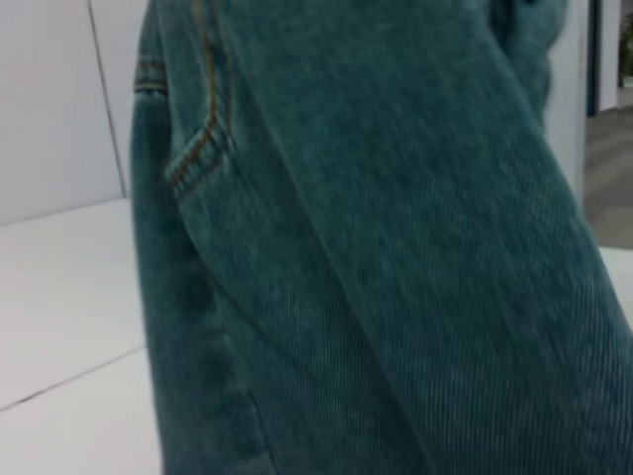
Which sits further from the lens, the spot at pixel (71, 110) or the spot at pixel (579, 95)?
spot at pixel (71, 110)
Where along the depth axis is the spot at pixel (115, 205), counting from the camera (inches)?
42.7
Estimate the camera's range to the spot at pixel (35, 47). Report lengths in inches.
39.0
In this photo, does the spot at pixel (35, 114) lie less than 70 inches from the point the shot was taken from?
yes
